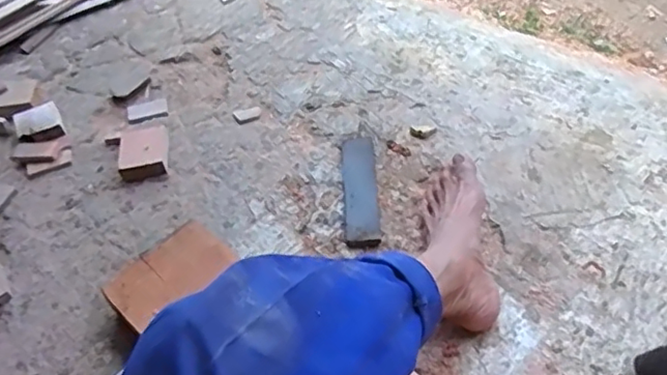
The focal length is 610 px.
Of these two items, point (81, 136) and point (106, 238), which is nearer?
point (106, 238)

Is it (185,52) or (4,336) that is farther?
(185,52)

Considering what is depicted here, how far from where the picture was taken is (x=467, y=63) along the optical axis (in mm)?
1080

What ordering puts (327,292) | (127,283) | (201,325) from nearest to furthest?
(201,325)
(327,292)
(127,283)

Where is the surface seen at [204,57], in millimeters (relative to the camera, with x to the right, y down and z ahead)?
(-248, -250, 1177)

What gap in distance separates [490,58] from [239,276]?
0.743 metres

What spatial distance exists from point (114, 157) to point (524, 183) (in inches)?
25.86

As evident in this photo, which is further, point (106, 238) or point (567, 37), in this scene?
point (567, 37)

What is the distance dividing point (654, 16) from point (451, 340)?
923mm

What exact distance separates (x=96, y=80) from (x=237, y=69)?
0.908ft

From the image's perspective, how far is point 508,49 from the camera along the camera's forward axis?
1093 millimetres

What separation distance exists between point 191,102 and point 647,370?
0.985m

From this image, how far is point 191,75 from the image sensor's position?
115.4cm

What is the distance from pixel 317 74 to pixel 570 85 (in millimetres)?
432

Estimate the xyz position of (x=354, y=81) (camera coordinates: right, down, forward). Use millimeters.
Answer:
(37, -187, 1075)

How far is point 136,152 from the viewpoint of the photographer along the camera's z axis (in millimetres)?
987

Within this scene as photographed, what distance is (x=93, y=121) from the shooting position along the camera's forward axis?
109.1cm

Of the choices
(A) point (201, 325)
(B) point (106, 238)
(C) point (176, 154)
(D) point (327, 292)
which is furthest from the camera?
(C) point (176, 154)

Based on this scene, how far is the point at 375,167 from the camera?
0.945m

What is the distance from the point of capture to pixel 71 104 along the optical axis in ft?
3.711

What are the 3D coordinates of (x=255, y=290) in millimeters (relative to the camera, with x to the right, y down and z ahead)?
(-64, 84, 499)

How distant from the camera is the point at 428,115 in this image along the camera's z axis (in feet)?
3.292

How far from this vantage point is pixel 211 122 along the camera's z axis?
41.75 inches
